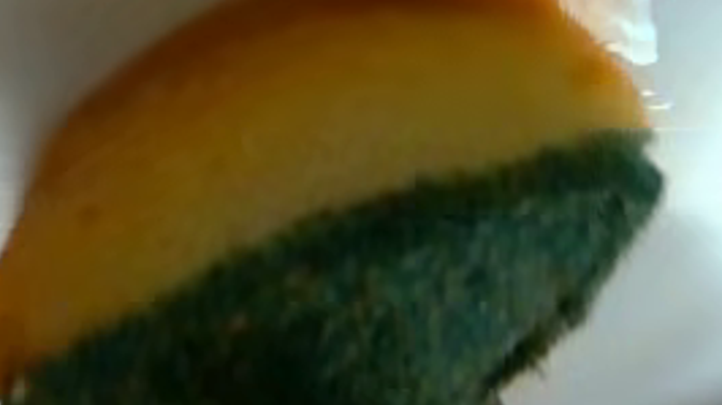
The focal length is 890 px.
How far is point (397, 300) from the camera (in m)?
0.069
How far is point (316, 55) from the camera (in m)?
0.077
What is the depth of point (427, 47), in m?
0.077
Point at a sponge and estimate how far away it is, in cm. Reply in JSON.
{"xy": [340, 202], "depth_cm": 7.1}
